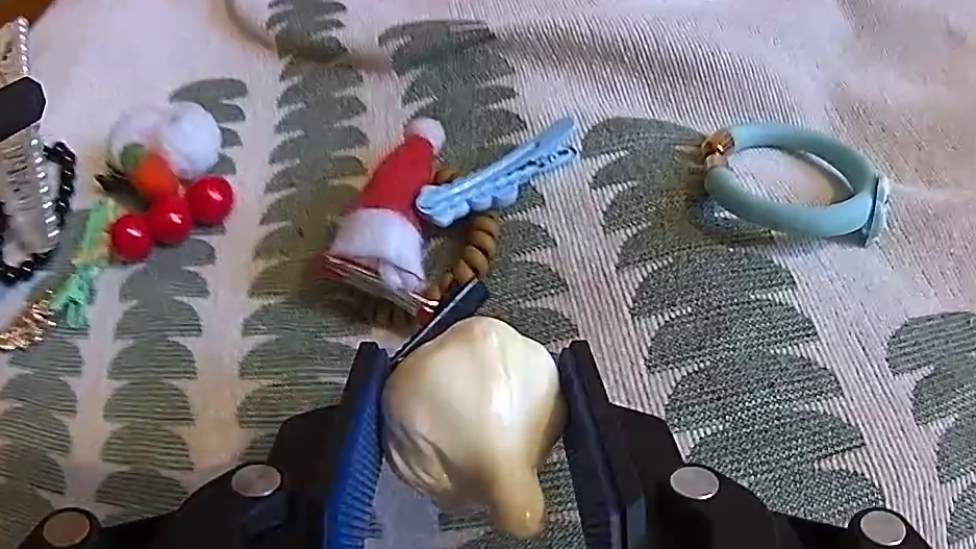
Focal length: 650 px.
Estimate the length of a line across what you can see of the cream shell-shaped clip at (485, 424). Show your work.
Real size ≈ 3.2 cm
Edge pixels: (419, 491), (553, 357)
Size in pixels = √((553 - 419)² + (491 - 357)²) = 190 px
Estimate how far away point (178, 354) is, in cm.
20.7
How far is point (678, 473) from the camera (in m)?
0.074
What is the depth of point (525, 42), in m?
0.243
